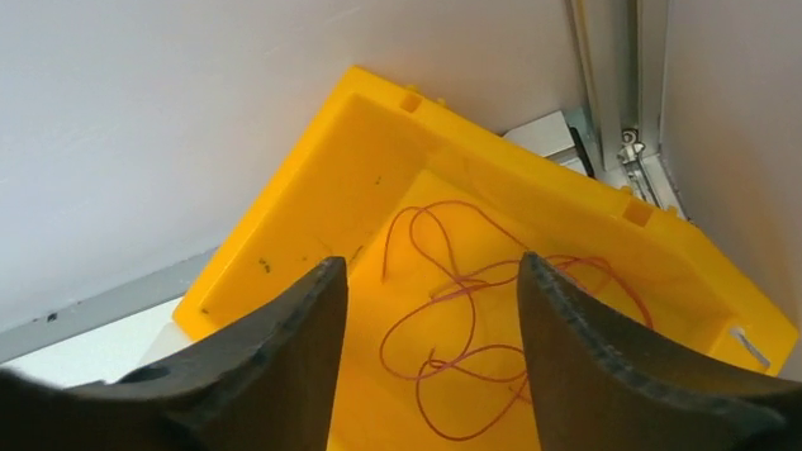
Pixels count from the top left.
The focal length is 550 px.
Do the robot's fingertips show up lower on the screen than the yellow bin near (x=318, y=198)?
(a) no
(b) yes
(b) yes
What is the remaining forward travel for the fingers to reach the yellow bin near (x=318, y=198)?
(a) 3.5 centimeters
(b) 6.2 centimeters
(b) 6.2 centimeters
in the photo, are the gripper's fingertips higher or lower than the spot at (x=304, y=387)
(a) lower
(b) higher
(b) higher
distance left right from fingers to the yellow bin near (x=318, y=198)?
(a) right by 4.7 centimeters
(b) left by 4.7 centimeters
(b) left by 4.7 centimeters
